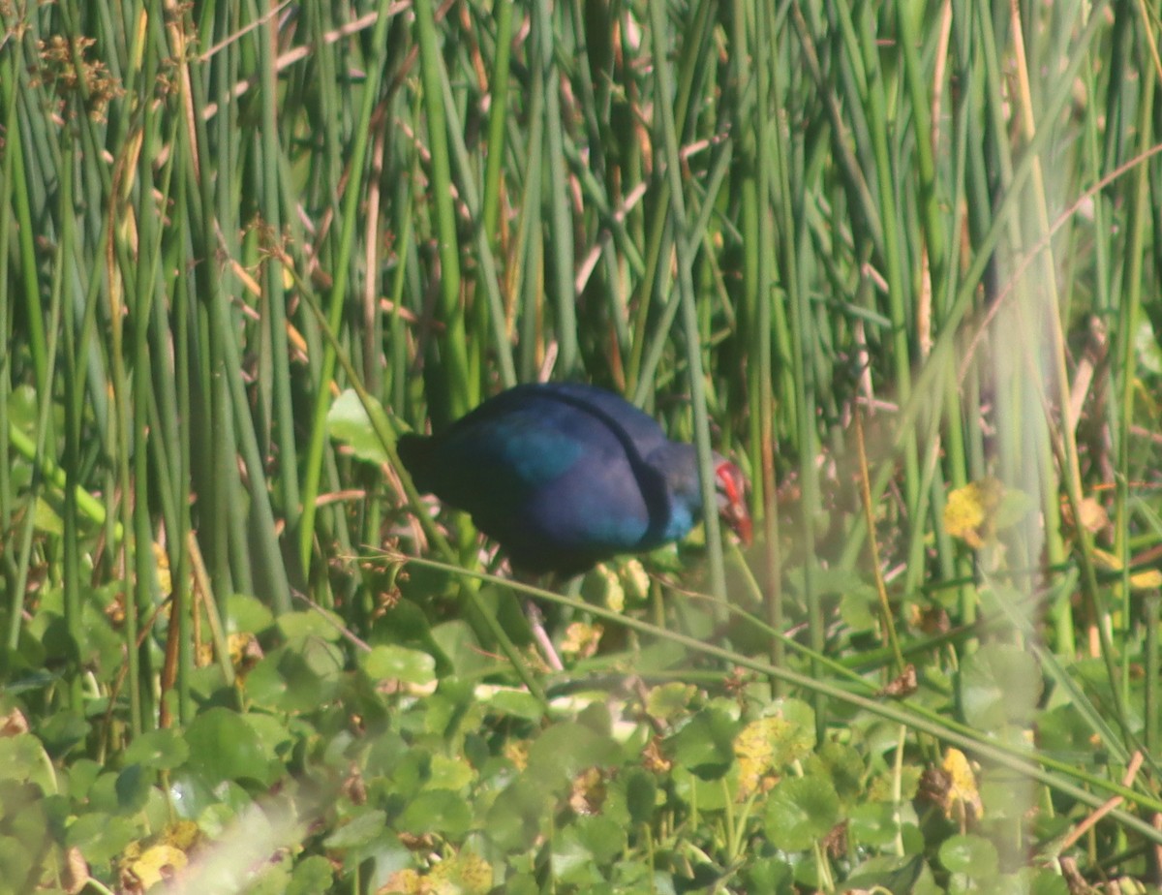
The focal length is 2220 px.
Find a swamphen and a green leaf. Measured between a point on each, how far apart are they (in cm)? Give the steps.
Swamphen: at (569, 478), depth ≈ 218.4 cm
Green leaf: at (999, 686), depth ≈ 169.0 cm
Gap in the image plane ≈ 36.2 cm
Depth gap = 218.4 − 169.0 = 49.4 cm
Total distance = √(gap in the image plane² + depth gap²) = √(36.2² + 49.4²) = 61.2 cm
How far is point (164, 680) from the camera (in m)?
1.78
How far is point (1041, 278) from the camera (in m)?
1.77
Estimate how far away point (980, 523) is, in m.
1.77
